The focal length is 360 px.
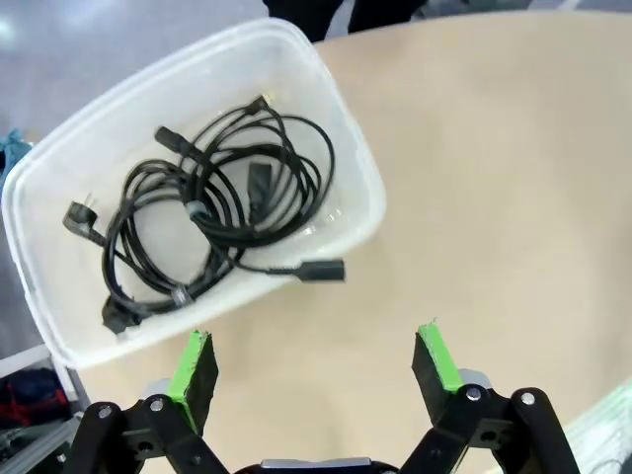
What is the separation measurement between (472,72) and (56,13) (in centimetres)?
205.2

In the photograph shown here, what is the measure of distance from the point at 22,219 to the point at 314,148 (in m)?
0.307

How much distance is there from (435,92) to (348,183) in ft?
0.594

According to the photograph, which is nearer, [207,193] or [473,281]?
[207,193]

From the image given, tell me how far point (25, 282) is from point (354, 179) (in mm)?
313

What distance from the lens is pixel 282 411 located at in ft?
1.228

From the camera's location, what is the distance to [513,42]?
0.378 metres

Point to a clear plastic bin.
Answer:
[355, 148]

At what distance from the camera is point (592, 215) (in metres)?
0.381

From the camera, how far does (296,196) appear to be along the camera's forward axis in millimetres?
345

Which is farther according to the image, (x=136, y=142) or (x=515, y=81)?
(x=515, y=81)

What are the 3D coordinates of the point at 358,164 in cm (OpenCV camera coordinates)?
(3.3, -5.9, 26.5)

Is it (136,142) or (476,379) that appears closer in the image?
(476,379)

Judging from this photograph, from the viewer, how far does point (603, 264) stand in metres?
0.382

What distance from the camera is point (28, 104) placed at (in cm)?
124.6

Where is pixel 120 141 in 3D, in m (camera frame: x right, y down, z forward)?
(-0.201, -0.105, 0.324)

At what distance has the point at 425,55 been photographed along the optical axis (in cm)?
37.5

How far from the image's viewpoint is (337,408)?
0.376 m
